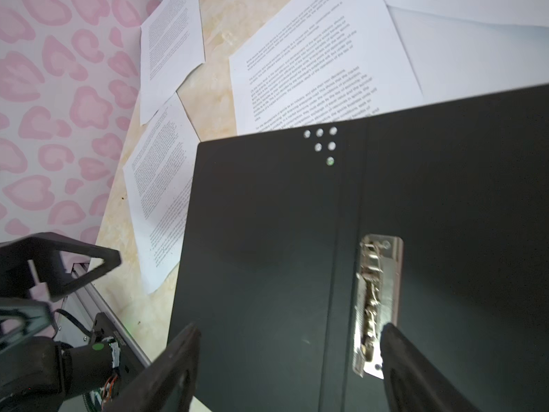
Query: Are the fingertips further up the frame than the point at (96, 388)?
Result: Yes
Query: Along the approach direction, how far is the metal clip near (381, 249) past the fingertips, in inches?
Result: 3.7 in
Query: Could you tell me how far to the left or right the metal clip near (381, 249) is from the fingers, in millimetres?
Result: Right 79 mm
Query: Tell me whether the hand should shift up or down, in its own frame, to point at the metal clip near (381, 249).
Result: Down
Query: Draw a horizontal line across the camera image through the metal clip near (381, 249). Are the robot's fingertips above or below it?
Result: Below
